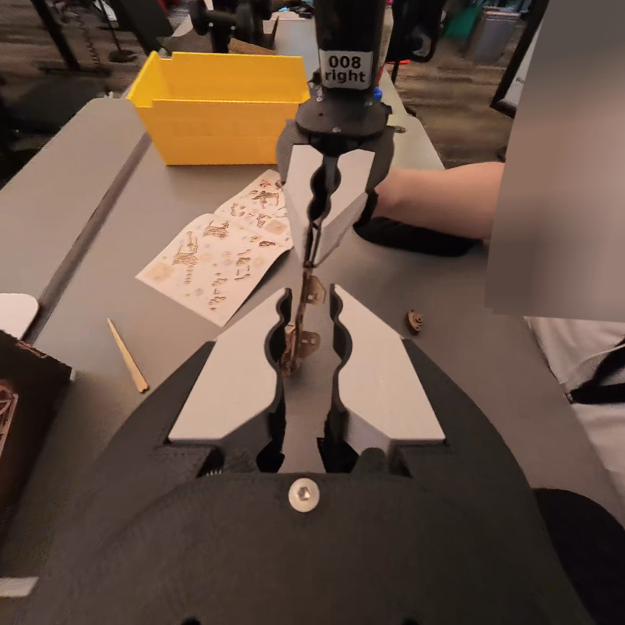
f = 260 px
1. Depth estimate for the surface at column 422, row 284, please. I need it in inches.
Somewhere near 14 in.
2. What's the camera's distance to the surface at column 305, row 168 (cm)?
19 cm, roughly.
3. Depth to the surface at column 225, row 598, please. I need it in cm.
Its depth is about 4 cm.
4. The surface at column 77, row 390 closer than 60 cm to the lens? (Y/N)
Y
